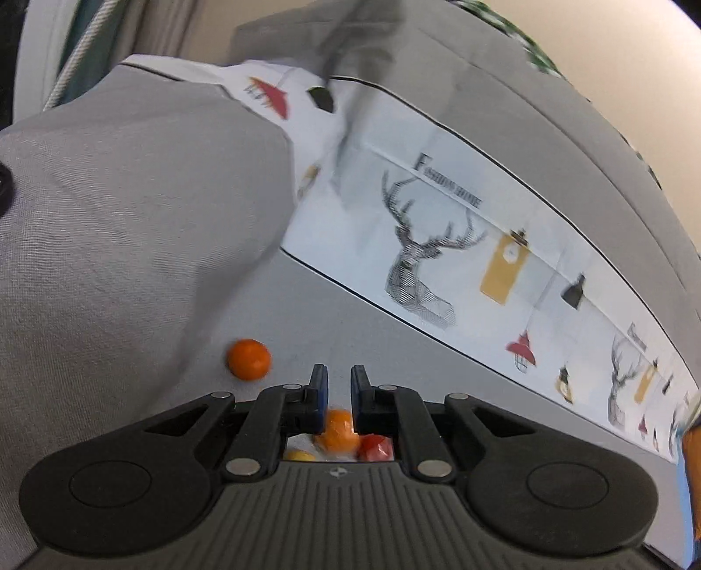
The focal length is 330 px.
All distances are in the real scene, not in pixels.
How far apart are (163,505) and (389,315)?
1.307ft

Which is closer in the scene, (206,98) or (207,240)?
(207,240)

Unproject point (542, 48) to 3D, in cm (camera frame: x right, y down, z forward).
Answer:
(42.9, -52.7, 44.7)

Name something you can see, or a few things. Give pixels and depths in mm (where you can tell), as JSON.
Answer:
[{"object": "orange fruit", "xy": [338, 434], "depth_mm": 255}, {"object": "yellow fruit", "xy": [298, 454]}, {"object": "small orange", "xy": [248, 358], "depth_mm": 271}]

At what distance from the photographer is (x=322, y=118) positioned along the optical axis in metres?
0.400

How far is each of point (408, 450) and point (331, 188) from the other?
46.0cm

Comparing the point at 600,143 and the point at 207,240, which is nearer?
the point at 207,240

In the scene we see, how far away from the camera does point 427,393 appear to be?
0.368m

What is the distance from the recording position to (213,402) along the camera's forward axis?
8.8 cm

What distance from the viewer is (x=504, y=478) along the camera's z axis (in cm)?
5.3

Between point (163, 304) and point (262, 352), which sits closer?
point (163, 304)

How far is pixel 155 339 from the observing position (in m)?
0.147

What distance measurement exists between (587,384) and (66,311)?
0.799 metres

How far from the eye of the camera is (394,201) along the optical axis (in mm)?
489

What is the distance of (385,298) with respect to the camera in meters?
0.443

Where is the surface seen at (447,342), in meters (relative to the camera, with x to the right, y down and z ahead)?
(0.151, 0.070, 0.446)

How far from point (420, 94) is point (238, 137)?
31.9 cm

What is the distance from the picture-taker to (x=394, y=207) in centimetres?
49.1
